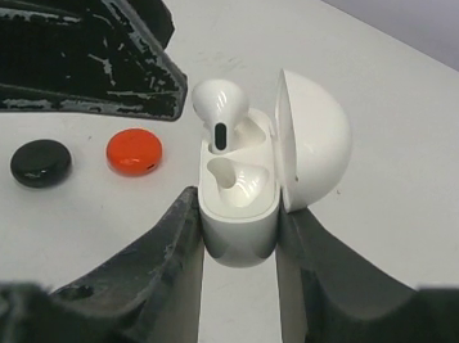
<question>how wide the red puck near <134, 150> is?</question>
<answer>0.049 m</answer>
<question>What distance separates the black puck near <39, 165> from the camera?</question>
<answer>0.411 m</answer>
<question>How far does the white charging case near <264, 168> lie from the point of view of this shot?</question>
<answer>0.126 m</answer>
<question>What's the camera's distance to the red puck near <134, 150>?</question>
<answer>0.437 m</answer>
